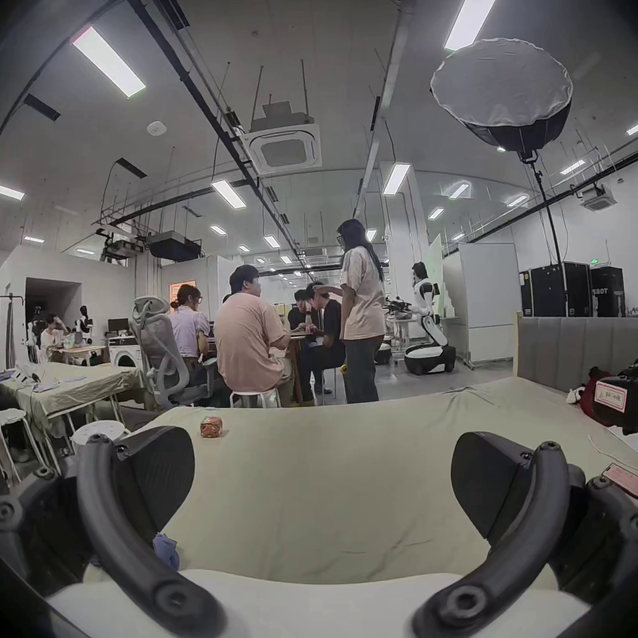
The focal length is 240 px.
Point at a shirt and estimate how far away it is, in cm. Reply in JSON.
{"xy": [246, 324], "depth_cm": 141.5}
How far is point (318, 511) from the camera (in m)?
0.433
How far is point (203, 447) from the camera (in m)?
0.710
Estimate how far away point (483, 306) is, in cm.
282.9
